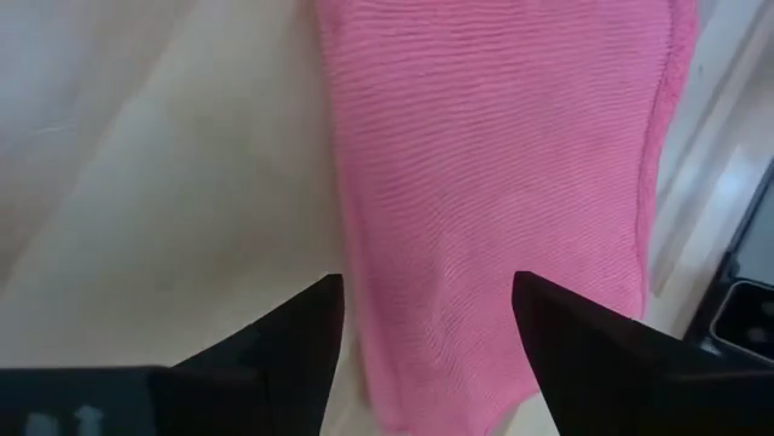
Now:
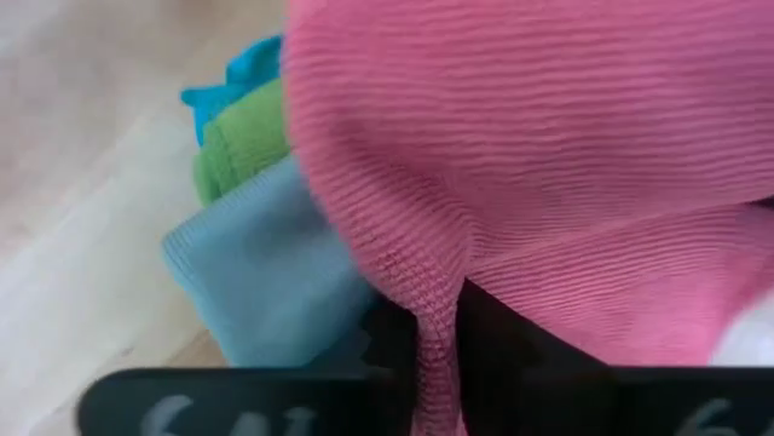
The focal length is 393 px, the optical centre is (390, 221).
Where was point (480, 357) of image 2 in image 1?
on the gripper
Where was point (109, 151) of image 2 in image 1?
out of view
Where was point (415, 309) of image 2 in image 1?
moved
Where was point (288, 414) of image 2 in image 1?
on the gripper
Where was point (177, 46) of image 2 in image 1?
out of view
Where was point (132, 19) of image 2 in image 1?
out of view
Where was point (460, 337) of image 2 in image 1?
on the gripper
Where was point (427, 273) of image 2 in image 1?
moved
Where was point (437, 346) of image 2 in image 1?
moved
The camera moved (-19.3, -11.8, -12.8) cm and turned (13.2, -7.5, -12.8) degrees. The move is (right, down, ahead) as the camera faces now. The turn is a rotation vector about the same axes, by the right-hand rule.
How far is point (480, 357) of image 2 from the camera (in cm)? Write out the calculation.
In image 1: it moves with the camera, so can't triangulate
Depth ≈ 7.0 cm
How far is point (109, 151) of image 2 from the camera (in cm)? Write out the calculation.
In image 1: out of view, so can't triangulate
Depth ≈ 12.6 cm
